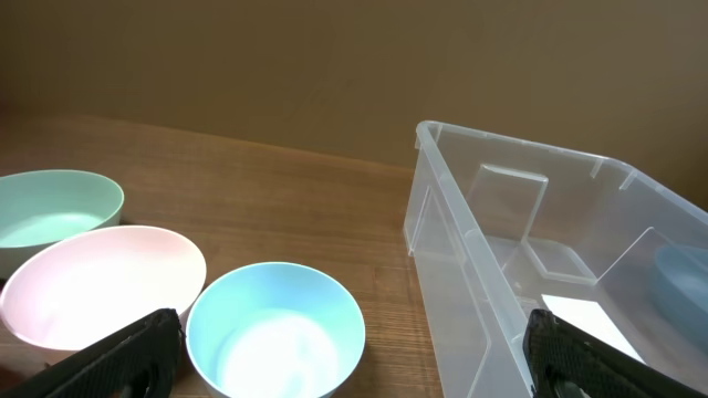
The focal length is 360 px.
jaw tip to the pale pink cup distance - 278 millimeters
